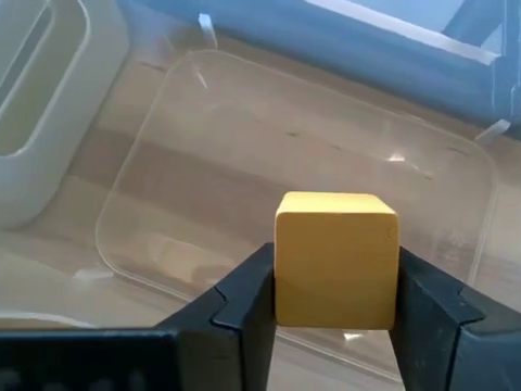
1. Vertical misalignment, gripper frame, to the yellow block at (x=337, y=227): how much and which way (centimeters)? Answer in a sentence.
Looking through the wrist camera, the vertical separation between the gripper's forward line and the yellow block at (x=337, y=227) is 1.9 cm up.
2. How far is the yellow block at (x=337, y=227) from me, looking through this camera (centimeters)? Answer in a sentence.
The camera sees the yellow block at (x=337, y=227) at a depth of 8.5 cm.
